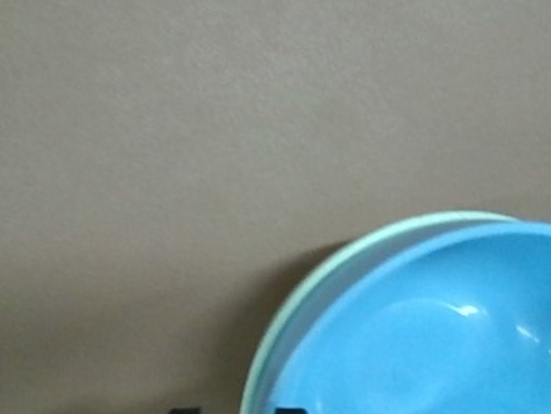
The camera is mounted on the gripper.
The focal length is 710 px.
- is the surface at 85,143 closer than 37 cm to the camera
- yes
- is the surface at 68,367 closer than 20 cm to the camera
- no
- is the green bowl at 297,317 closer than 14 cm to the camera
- no
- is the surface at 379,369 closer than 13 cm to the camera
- no
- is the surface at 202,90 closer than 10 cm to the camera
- no
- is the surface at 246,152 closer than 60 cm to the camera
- yes
